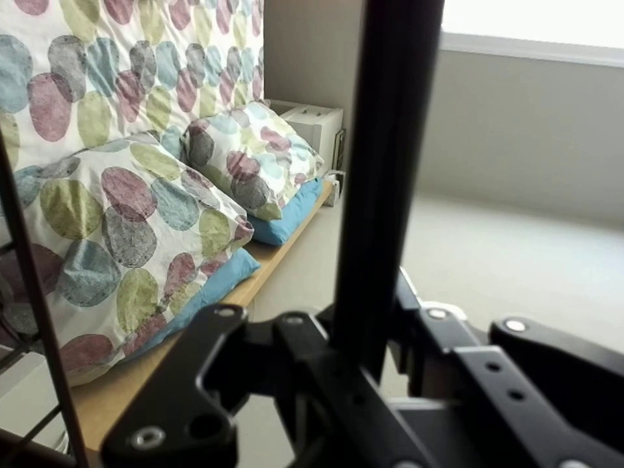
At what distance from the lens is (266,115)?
193.7cm

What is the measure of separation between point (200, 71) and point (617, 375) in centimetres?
161.5

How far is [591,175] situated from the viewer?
2.303 m

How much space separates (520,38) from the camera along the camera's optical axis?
2.132 metres

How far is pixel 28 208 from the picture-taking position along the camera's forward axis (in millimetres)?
894

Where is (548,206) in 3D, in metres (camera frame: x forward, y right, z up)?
(2.434, 1.179, 0.138)

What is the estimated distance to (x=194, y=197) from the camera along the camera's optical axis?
1.185m

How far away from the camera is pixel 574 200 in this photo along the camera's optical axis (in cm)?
238.0

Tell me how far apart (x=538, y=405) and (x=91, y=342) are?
984mm

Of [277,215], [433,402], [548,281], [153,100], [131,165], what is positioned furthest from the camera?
[548,281]

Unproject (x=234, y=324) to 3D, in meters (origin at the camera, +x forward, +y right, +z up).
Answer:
(0.119, -0.020, -0.023)

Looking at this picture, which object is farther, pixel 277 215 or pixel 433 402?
pixel 277 215

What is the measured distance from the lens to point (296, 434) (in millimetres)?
116

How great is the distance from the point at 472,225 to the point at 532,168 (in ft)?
1.428

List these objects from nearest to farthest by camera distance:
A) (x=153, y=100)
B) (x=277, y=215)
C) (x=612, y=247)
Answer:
1. (x=153, y=100)
2. (x=277, y=215)
3. (x=612, y=247)

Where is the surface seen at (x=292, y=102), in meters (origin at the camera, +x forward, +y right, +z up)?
(2.574, -0.109, 0.711)

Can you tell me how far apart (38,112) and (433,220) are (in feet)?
5.848

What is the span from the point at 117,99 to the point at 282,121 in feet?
2.943

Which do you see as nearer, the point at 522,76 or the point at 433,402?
the point at 433,402

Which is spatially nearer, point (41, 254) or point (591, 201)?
point (41, 254)

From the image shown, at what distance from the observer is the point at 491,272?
6.247 feet

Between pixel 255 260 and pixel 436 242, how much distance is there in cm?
97.0

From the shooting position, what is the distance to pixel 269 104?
2499 mm
